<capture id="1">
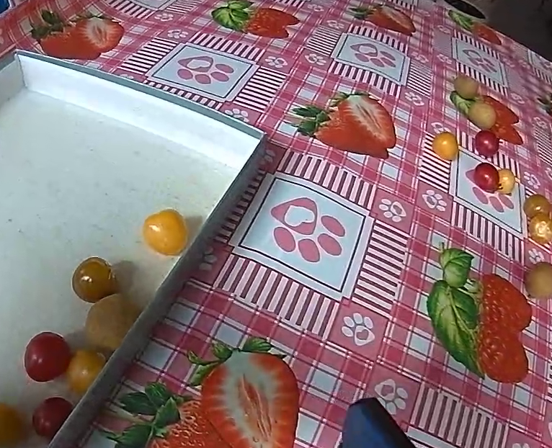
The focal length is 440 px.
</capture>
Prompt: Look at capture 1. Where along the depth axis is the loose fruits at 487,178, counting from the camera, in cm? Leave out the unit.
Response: 31.8

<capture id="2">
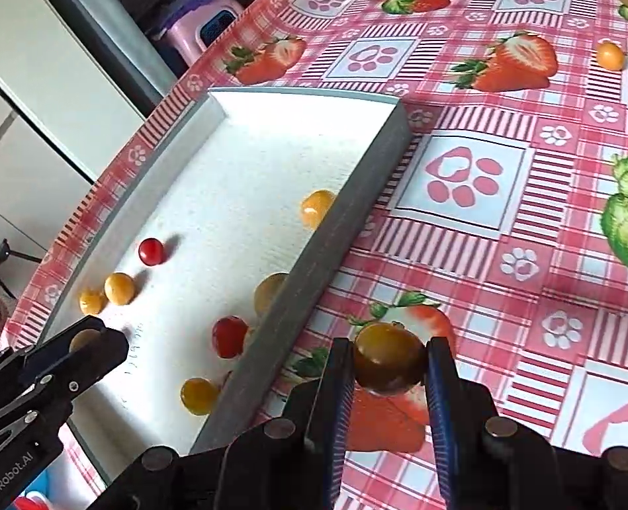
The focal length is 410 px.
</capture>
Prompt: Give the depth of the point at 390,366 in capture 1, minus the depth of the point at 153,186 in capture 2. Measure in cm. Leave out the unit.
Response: -11.8

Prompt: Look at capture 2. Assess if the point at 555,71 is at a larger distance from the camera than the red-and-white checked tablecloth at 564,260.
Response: yes

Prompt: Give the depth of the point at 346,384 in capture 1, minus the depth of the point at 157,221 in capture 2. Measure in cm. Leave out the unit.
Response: -12.0

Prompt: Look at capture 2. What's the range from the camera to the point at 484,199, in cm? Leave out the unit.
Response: 21.0

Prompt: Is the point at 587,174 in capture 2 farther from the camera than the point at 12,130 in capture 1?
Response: no

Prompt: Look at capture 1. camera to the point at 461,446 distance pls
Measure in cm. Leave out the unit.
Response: 20.3

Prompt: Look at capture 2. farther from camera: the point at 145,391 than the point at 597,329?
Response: yes

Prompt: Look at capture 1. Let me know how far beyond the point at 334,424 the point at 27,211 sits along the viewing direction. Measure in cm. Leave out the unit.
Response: 3.3

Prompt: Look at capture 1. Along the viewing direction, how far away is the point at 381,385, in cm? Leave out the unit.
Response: 21.6

